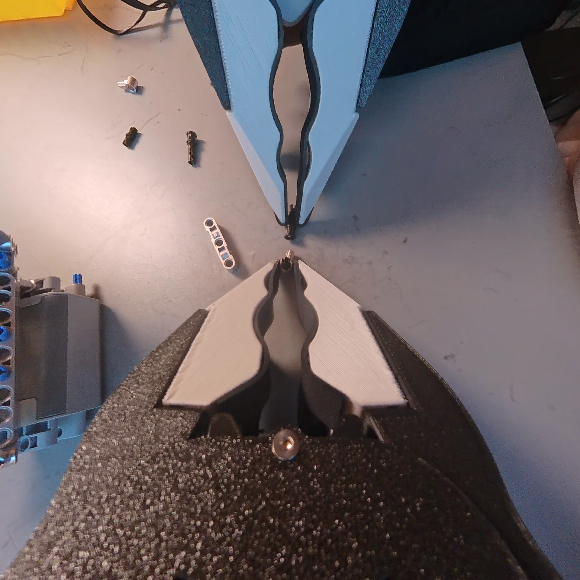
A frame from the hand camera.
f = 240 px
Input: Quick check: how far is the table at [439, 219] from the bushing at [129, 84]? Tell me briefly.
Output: I get 0.260 m.
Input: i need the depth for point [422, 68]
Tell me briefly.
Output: Its depth is about 0.182 m.
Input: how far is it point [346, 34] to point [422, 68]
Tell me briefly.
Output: It comes to 0.128 m.
